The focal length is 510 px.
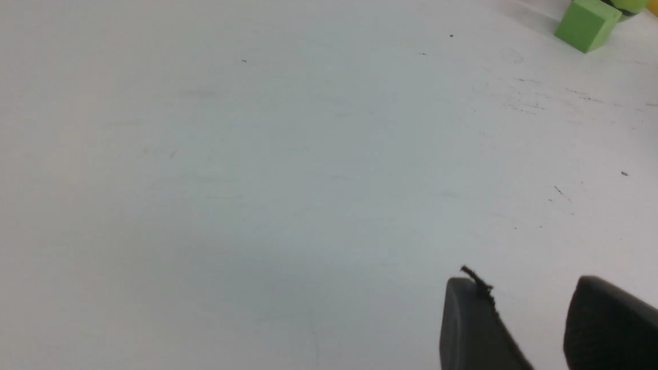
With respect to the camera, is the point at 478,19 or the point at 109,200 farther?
the point at 478,19

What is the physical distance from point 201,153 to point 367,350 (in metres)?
0.137

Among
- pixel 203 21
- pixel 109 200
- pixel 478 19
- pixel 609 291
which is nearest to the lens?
pixel 609 291

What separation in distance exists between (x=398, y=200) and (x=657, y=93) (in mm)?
290

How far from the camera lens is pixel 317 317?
8.71 inches

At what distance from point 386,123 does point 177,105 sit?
0.128 metres

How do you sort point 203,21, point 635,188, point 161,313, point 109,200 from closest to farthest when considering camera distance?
point 161,313 → point 109,200 → point 635,188 → point 203,21

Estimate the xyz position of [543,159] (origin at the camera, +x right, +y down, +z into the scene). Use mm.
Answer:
(138, -17, 333)

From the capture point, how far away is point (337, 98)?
1.110 feet

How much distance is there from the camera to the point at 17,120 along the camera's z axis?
270 millimetres

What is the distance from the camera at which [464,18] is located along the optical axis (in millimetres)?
461

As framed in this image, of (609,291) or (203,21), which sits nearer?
(609,291)

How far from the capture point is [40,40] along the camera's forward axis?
0.323 metres

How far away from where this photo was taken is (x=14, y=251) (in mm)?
217

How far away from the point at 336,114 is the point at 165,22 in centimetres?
14.4

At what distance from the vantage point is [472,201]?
292mm

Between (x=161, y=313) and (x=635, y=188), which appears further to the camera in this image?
(x=635, y=188)

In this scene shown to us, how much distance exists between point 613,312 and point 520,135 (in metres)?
0.266

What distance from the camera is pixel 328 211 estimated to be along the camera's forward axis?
0.266m

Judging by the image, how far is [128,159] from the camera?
26.6cm

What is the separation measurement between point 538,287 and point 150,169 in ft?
0.670

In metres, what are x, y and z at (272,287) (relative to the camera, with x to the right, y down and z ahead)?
(-0.025, 0.045, 0.228)

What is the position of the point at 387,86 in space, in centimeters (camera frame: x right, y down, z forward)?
(4.1, -6.9, 35.9)
